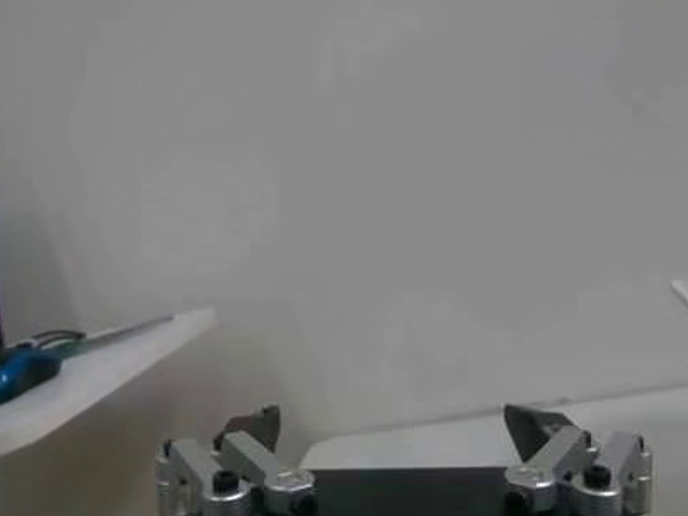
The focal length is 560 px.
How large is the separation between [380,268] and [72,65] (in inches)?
19.13

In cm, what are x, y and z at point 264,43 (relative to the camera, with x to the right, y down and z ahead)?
(-9.5, -25.8, 69.0)

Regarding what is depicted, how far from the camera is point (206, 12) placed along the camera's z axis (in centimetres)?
70.3

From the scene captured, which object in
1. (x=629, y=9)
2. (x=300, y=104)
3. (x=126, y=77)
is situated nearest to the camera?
(x=629, y=9)

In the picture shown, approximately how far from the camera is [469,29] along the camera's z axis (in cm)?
63.2

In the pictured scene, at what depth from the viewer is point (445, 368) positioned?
69.2 cm

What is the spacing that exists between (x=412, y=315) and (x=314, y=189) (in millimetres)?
198

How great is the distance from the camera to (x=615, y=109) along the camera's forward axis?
0.607 m

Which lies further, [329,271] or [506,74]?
[329,271]

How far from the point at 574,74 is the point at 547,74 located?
0.029 m

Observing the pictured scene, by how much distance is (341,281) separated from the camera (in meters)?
0.708

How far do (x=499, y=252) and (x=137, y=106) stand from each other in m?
0.498

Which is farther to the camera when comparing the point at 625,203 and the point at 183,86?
the point at 183,86

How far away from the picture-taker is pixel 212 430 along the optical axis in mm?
786

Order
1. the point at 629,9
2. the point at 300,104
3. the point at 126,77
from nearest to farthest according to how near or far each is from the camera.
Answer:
the point at 629,9, the point at 300,104, the point at 126,77

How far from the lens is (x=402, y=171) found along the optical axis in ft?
2.202

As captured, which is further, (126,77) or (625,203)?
(126,77)

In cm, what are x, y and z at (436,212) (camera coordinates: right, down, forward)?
(11.1, -5.4, 66.8)

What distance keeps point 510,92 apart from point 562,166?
0.102 metres

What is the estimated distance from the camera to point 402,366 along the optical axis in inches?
27.75

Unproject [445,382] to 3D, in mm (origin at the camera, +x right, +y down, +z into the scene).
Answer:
(128, 157, 695)

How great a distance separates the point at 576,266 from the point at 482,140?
0.182 metres

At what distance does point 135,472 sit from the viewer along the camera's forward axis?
0.828 meters
